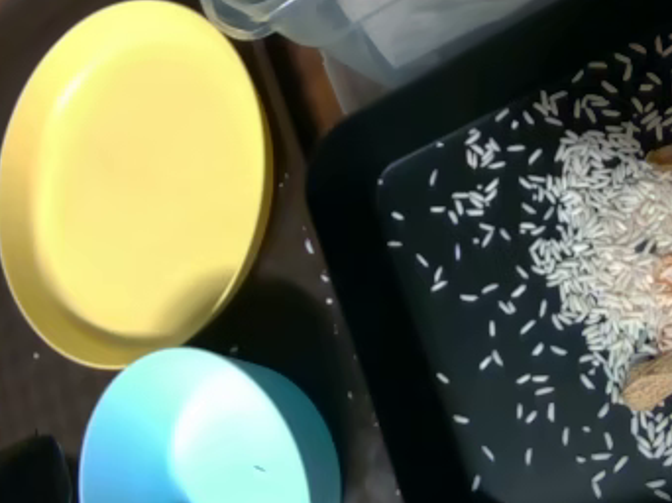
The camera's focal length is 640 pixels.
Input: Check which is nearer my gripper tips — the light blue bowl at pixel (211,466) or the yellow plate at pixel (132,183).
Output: light blue bowl
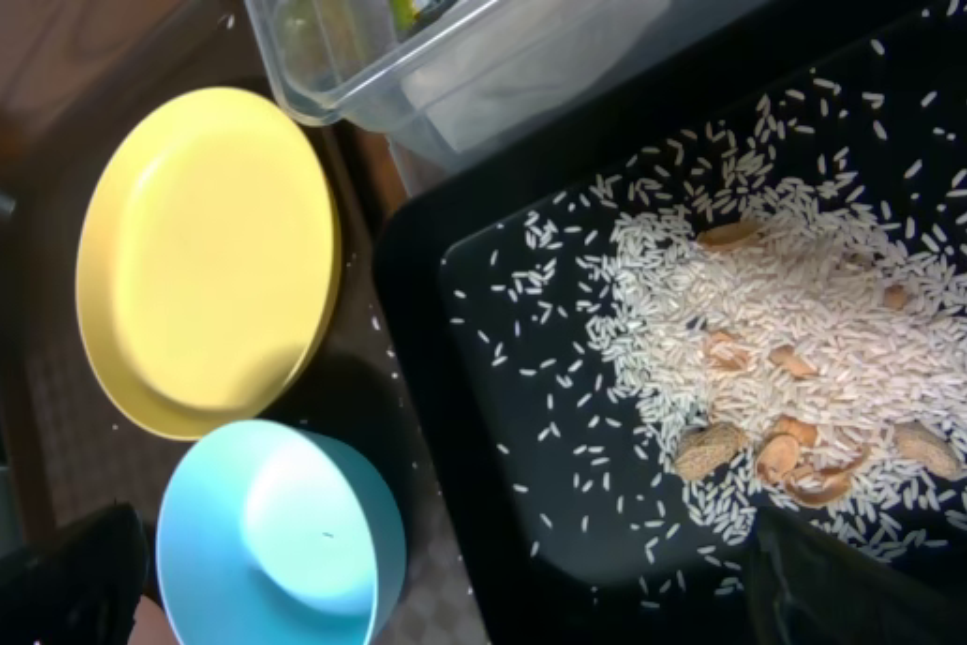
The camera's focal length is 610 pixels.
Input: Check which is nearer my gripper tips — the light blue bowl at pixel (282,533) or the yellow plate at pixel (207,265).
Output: light blue bowl
